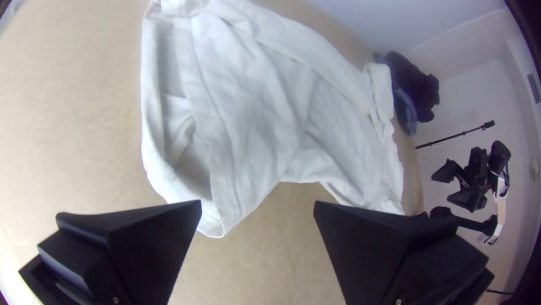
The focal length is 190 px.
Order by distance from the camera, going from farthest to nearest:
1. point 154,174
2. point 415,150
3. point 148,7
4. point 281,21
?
1. point 415,150
2. point 281,21
3. point 148,7
4. point 154,174

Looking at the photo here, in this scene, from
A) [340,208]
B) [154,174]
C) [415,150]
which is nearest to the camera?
[340,208]

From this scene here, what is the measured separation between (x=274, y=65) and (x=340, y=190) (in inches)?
7.57

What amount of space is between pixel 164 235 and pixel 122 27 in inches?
8.67

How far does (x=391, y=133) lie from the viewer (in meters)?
0.367

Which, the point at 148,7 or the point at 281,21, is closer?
the point at 148,7

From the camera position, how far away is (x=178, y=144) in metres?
0.157

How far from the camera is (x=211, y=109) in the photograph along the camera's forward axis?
0.590 ft

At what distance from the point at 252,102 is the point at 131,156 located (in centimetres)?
13.0

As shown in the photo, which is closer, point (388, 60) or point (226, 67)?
point (226, 67)

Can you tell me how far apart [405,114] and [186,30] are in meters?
0.681

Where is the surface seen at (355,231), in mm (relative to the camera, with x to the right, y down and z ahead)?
(39, 29, 65)

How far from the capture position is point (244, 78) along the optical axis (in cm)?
20.7

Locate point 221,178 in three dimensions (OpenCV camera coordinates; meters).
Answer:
(-0.031, 0.019, 0.166)

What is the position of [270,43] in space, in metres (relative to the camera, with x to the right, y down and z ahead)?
(0.020, -0.166, 0.251)

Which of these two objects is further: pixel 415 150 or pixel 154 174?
pixel 415 150

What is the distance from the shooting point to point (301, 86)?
26.2 cm

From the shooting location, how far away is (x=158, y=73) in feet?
0.520

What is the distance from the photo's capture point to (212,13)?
0.682ft

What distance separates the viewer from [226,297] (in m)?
0.144

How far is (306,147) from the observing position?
22.9 cm

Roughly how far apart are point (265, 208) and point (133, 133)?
14.1cm

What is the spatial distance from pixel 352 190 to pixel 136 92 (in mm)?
304
